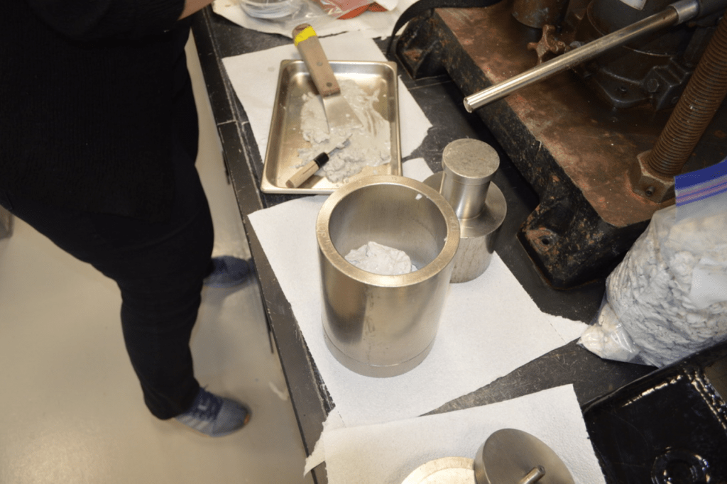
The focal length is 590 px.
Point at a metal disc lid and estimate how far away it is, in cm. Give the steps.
Pixel: (444, 472)
Edge pixels: (403, 480), (472, 468)
Size in pixels = sqrt((472 - 403)^2 + (480 - 468)^2) = 70 px
Actual size ≈ 7.2 cm
Distance from the camera = focal length * actual size / size in pixels = 590 * 7.2 / 70 = 60.7 cm
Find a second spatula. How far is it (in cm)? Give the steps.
Pixel: (325, 80)
Edge pixels: (299, 26), (348, 129)
Size in pixels = sqrt((348 - 299)^2 + (129 - 26)^2) = 114 px
Actual size ≈ 18.8 cm
Distance from the camera = focal length * actual size / size in pixels = 590 * 18.8 / 114 = 97.3 cm
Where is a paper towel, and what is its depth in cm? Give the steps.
Pixel: (458, 343)
Edge pixels: (267, 256), (534, 358)
Size in pixels = sqrt((534 - 267)^2 + (358 - 256)^2) = 286 px
Actual size ≈ 35.7 cm
Distance from the camera = focal length * actual size / size in pixels = 590 * 35.7 / 286 = 73.6 cm
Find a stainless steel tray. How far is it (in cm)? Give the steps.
Pixel: (291, 122)
Edge pixels: (260, 182), (395, 69)
Size in pixels = sqrt((395 - 260)^2 + (182 - 69)^2) = 176 px
Actual size ≈ 28.8 cm
Distance from the camera = focal length * actual size / size in pixels = 590 * 28.8 / 176 = 96.5 cm
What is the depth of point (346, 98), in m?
0.98
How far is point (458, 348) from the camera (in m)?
0.73
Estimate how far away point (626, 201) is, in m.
0.71
